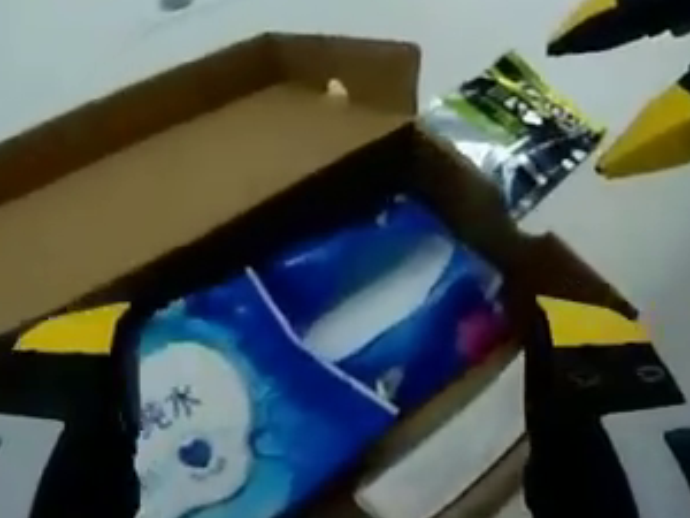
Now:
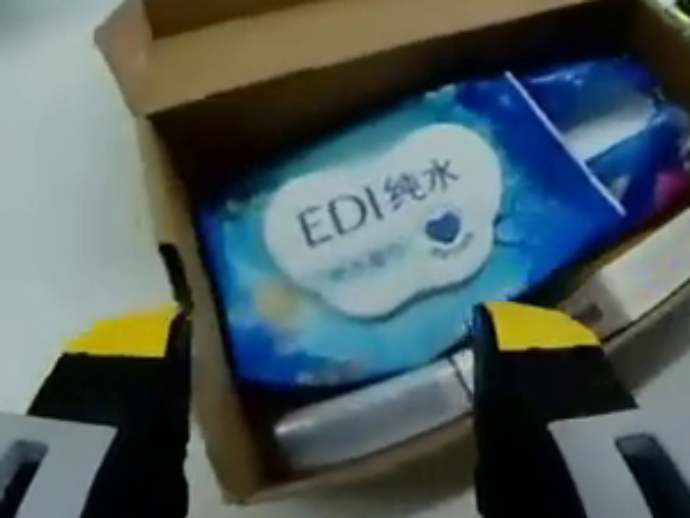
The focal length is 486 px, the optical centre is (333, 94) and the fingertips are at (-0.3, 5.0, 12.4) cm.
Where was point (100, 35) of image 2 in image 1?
out of view
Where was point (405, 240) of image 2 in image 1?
[160, 466]
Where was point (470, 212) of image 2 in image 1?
[219, 438]
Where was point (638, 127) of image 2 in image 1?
[418, 298]
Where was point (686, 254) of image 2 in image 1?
[472, 454]
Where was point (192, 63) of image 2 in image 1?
out of view
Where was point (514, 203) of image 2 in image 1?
[269, 416]
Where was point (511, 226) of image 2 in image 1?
[270, 439]
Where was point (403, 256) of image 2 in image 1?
[162, 481]
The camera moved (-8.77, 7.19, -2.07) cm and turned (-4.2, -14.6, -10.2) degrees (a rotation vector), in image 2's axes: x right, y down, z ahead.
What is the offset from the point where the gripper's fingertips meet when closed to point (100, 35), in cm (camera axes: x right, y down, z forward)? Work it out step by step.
Match in image 1: out of view, so can't triangulate
Depth by eye ≈ 18.3 cm
Right of the camera ≈ -9.6 cm
Down from the camera ≈ -2.4 cm
From the fingertips = (right, down, depth) - fingertips = (-9.6, -2.4, 18.3) - (-0.3, 5.0, 12.4) = (-9.3, -7.4, 5.9) cm
Between the fingers? no
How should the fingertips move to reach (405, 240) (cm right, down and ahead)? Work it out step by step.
Match in image 1: (160, 466)
Lens distortion: too large to triangulate
Depth by eye ≈ 20.1 cm
Right of the camera ≈ 3.1 cm
Down from the camera ≈ 6.2 cm
From the fingertips = (right, down, depth) - fingertips = (3.1, 6.2, 20.1) - (-0.3, 5.0, 12.4) = (3.4, 1.2, 7.7) cm
Between the fingers? no
